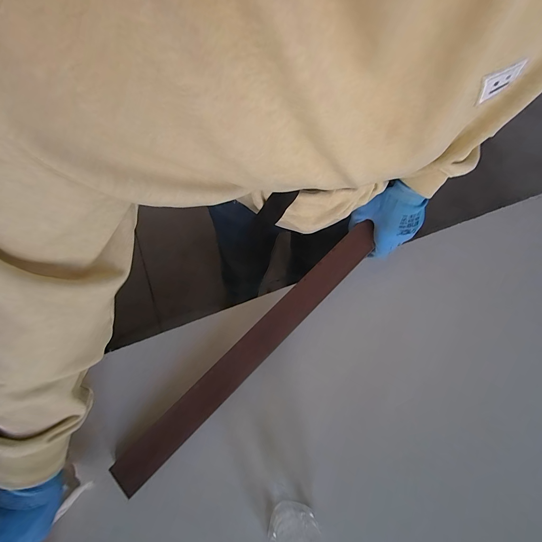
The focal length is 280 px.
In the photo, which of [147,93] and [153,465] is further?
[153,465]

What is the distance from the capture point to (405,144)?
0.752ft

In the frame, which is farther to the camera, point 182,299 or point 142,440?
point 182,299

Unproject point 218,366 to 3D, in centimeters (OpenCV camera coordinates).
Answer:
(-7.8, 14.3, 41.4)

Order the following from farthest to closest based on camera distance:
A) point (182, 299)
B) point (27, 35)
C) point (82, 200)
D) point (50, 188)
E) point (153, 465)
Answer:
point (182, 299) > point (153, 465) > point (82, 200) > point (50, 188) > point (27, 35)

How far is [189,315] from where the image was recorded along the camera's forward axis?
1231 millimetres

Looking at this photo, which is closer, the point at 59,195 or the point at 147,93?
the point at 147,93

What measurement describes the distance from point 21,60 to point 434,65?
0.748 ft

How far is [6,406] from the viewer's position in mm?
256

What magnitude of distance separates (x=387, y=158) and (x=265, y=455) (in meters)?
0.46

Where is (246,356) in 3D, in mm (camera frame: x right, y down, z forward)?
(-37, 129, 417)

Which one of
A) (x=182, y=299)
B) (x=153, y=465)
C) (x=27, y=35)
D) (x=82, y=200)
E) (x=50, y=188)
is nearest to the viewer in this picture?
(x=27, y=35)

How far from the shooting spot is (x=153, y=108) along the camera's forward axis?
0.543 feet

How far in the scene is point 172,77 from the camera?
0.15 meters

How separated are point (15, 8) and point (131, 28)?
0.04 meters

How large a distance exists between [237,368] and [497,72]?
413mm

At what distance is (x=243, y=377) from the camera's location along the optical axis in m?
0.41

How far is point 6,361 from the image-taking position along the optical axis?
23.3 cm

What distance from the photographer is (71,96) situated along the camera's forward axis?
148mm

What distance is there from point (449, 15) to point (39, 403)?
0.44 m

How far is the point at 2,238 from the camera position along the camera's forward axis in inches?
7.61

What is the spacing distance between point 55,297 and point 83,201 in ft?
0.26

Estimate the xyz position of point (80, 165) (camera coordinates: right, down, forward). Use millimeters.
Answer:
(-117, -64, 170)
